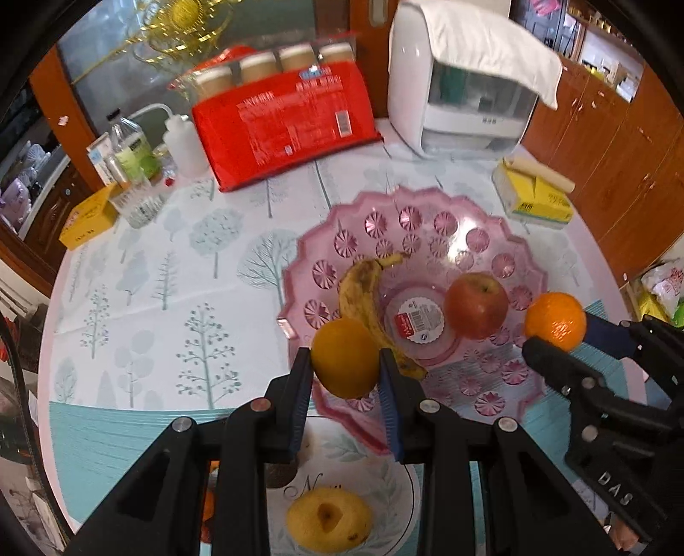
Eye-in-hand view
the spot at (353, 402)/the spot at (549, 335) closer to camera - The spot at (549, 335).
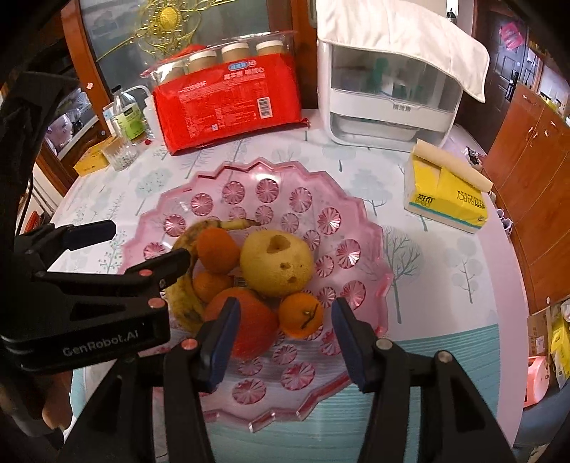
the spot at (185, 101)/the spot at (215, 300) closer to camera - The spot at (215, 300).
